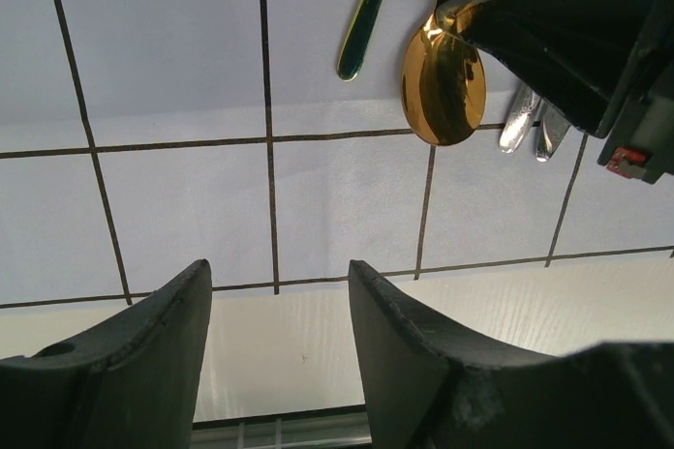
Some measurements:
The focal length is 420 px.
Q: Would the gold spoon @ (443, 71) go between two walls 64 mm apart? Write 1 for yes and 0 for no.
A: 1
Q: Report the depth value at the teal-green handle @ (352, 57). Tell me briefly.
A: About 183 mm.
